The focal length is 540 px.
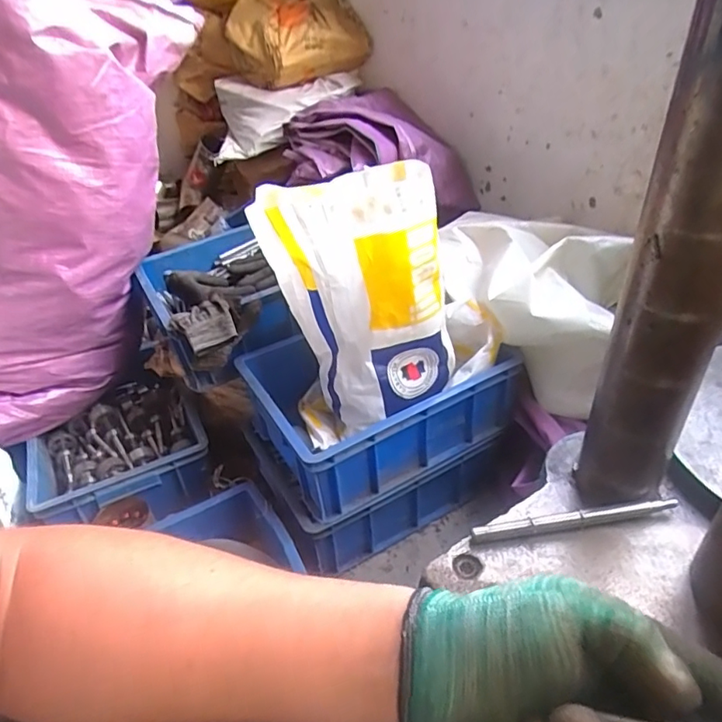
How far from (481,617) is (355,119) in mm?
980

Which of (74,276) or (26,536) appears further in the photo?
(74,276)

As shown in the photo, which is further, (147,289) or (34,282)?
(147,289)

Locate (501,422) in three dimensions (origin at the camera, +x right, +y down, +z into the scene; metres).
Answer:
(0.233, 0.102, 0.897)

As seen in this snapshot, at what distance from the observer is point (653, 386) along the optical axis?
0.368 meters

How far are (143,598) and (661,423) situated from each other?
1.169 feet

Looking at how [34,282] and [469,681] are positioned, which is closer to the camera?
[469,681]

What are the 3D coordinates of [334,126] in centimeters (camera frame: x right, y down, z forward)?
(-5.3, -46.7, 108.0)

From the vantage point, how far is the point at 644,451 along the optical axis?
40.9 cm

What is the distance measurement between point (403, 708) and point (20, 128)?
2.703 feet

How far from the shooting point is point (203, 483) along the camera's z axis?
0.939 meters

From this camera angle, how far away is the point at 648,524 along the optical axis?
43.1 centimetres

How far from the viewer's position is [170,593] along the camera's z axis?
0.287 metres

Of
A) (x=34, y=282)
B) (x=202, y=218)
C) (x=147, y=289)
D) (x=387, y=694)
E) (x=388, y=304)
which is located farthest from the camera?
(x=202, y=218)

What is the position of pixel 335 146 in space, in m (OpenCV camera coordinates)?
(-0.051, -0.432, 1.089)

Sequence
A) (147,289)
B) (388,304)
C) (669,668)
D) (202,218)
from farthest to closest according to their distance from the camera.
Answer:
(202,218) → (147,289) → (388,304) → (669,668)

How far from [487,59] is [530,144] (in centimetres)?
18.5

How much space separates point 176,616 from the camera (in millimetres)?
283

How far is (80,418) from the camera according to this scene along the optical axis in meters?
1.042

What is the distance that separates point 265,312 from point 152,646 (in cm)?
66.5

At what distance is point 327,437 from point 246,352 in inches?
7.82

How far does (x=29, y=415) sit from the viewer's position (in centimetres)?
94.7

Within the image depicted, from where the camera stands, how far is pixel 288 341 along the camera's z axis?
947mm
